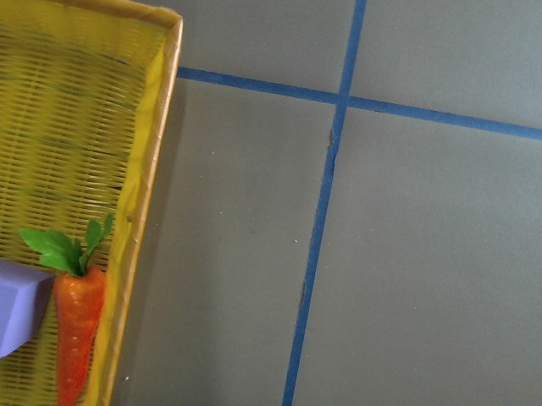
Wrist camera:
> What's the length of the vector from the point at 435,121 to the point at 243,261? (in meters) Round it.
About 0.23 meters.
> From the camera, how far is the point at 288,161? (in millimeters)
About 370 millimeters.
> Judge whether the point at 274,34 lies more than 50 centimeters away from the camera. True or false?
False.
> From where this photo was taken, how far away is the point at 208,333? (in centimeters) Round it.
About 38 centimeters.
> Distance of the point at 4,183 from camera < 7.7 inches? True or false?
False.
